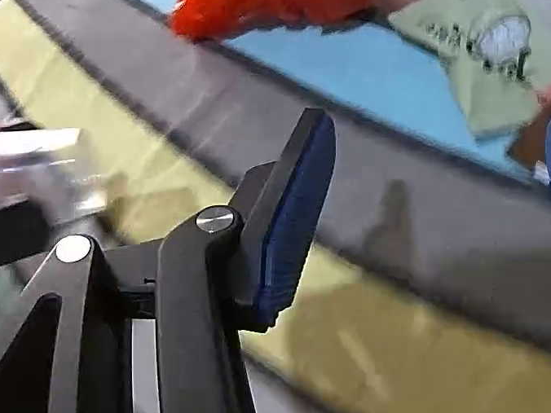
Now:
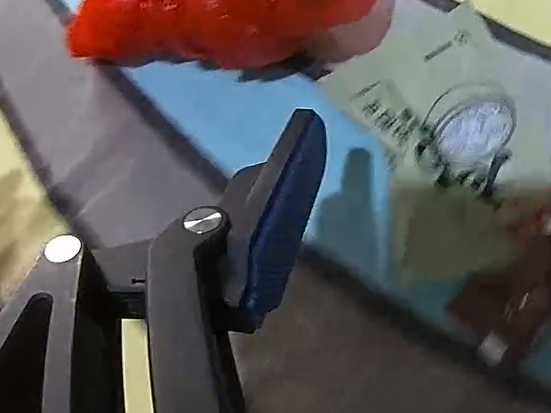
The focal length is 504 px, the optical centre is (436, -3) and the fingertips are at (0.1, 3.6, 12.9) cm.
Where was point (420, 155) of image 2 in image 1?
[469, 50]
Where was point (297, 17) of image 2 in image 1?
out of view
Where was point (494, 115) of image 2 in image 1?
[516, 26]
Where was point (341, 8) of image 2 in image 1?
out of view
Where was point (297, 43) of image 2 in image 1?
out of view
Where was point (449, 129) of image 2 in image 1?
[486, 40]
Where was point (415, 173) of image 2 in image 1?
[468, 61]
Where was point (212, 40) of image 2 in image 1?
[305, 1]
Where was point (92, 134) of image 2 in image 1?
[201, 89]
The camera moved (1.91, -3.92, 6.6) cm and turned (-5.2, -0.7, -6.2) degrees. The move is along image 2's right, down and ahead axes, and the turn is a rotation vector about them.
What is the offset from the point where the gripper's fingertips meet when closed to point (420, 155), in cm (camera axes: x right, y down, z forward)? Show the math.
In image 1: (469, 50)
Lens distortion: small
Corrected for the turn = (469, 50) rotated by (5.2, 0.7, 6.2) degrees = (472, 8)
Disparity in y = 8 - 155 = -147 px
Pixels from centre = 8 - (-3) = 11 px
Depth = (focal length · move down - pixels from centre · move ahead) / disparity = (504 · (-3.92) - 11 · 6.6) / (-147) = (-1975.68 - 72.6) / (-147) = -2048.28 / (-147) = 13.9 cm
Right of the camera ≈ -0.5 cm
Down from the camera ≈ 4.5 cm
From the fingertips = (right, down, depth) - fingertips = (-0.5, 4.5, 13.9) - (0.1, 3.6, 12.9) = (-0.6, 0.9, 1.0) cm
Would closing now pinch that exact spot? maybe
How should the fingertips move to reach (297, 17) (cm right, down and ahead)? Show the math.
In image 1: out of view, so can't triangulate
Estimated depth ≈ 15.1 cm
Right of the camera = (x - centre x) · depth / focal length = (297 - 436) · 15.1 / 504 = -4.2 cm
Down from the camera = (y - centre y) · depth / focal length = (17 - (-3)) · 15.1 / 504 = 0.6 cm
From the fingertips = (right, down, depth) - fingertips = (-4.2, 0.6, 15.1) - (0.1, 3.6, 12.9) = (-4.3, -3.0, 2.2) cm
Would closing now pinch that exact spot? no
